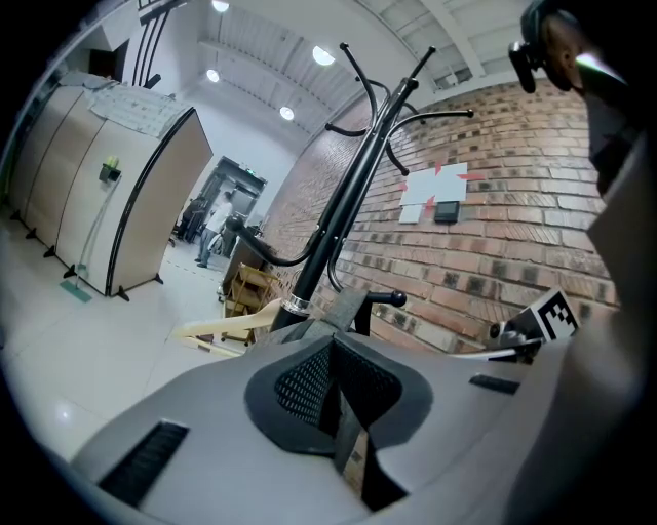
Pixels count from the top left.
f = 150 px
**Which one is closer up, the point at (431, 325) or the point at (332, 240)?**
point at (332, 240)

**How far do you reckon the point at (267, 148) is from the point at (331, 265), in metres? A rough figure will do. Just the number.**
5.9

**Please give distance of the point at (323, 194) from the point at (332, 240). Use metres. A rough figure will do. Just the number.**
1.4

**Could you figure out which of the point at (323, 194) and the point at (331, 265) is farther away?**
point at (323, 194)

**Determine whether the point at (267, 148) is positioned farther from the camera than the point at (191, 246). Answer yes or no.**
Yes

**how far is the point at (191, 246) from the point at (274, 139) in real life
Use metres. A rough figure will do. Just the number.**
4.3

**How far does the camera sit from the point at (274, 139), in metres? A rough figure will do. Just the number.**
4.3

